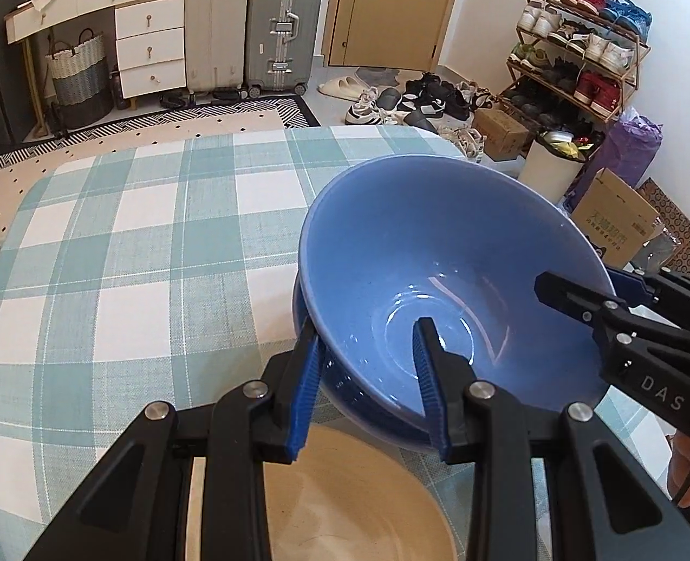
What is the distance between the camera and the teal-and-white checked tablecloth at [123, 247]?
0.339 metres
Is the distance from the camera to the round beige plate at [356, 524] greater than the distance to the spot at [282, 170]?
nope
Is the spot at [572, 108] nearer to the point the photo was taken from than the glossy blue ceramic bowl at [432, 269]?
nope
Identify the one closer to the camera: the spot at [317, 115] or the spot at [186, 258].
the spot at [186, 258]
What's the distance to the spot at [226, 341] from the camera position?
0.297 metres
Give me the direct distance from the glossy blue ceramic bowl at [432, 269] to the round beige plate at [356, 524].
0.202 metres
